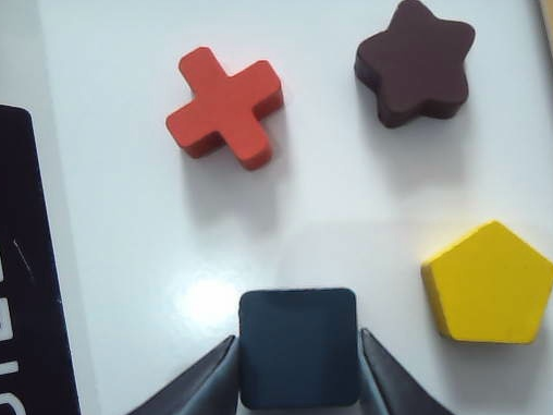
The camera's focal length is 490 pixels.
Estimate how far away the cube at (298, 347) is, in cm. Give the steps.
True span ≈ 3.1 cm
Endpoints: (297, 290), (300, 407)
Span in pixels = sqrt((300 - 297)^2 + (407 - 290)^2) = 117 px
Depth = focal length * true span / span in pixels = 490 * 3.1 / 117 = 13.0 cm
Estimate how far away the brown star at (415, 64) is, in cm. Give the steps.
True span ≈ 3.0 cm
Endpoints: (356, 58), (464, 70)
Span in pixels = sqrt((464 - 356)^2 + (70 - 58)^2) = 109 px
Depth = focal length * true span / span in pixels = 490 * 3.0 / 109 = 13.5 cm
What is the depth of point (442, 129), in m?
0.149
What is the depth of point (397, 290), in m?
0.148
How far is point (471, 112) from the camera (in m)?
0.149
